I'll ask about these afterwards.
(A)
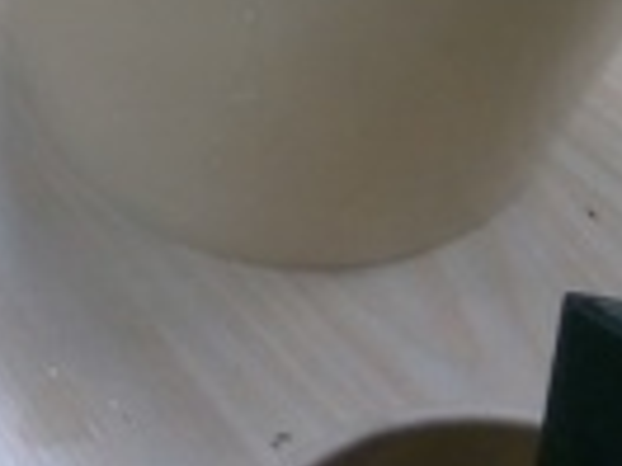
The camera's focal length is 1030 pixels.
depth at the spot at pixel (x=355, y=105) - 184 millimeters
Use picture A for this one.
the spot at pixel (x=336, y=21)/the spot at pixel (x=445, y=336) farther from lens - the spot at pixel (x=445, y=336)
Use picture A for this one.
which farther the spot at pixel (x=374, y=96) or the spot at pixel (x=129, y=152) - the spot at pixel (x=129, y=152)
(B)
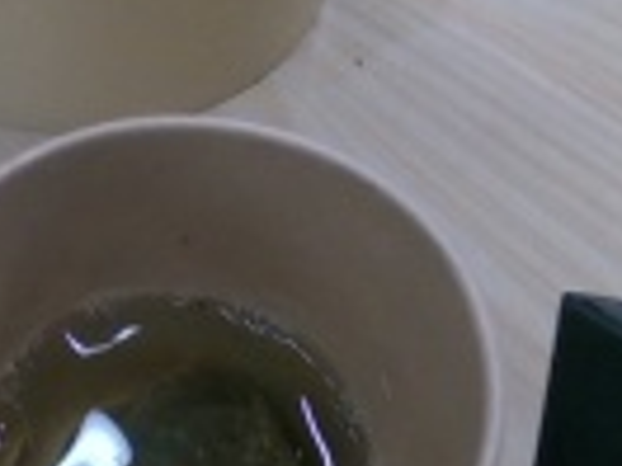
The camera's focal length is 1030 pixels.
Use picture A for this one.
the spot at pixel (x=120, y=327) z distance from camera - 216 millimeters
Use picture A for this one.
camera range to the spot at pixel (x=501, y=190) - 238 millimeters
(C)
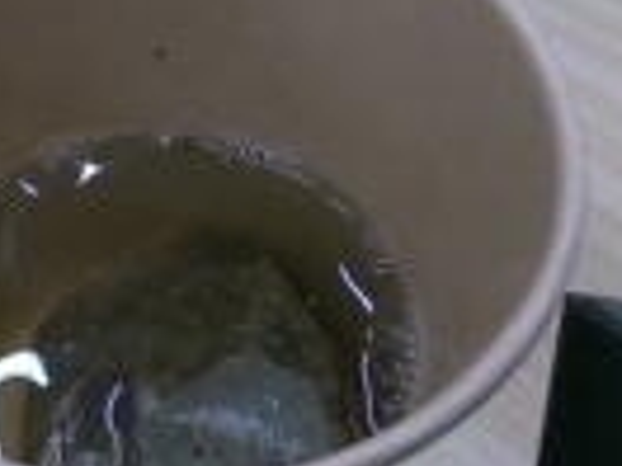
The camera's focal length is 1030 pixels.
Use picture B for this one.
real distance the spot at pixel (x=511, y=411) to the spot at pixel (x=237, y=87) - 98 millimeters
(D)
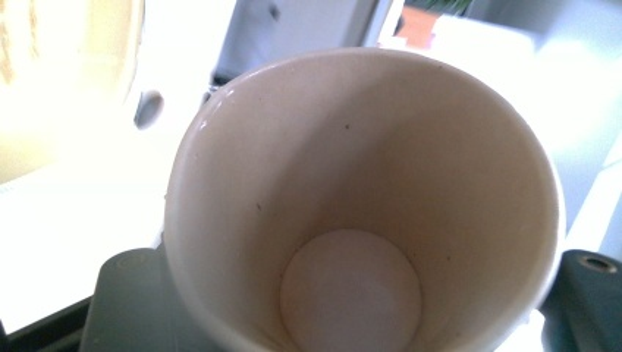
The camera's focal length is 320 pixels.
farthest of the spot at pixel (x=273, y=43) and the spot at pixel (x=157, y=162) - the spot at pixel (x=273, y=43)
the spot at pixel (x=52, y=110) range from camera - 234 millimeters
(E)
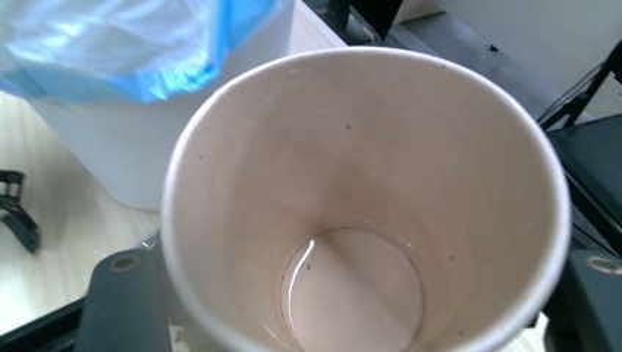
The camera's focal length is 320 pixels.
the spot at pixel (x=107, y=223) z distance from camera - 311 millimeters
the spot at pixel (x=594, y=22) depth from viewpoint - 1135 millimeters
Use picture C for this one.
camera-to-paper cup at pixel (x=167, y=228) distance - 134 millimeters
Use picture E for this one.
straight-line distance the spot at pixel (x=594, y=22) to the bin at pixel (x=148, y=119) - 1543 millimeters
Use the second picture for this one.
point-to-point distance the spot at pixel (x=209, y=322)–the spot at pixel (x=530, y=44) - 146 millimeters
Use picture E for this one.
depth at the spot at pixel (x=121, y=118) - 202 millimeters
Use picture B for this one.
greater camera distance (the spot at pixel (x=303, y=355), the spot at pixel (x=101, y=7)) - the spot at pixel (x=101, y=7)
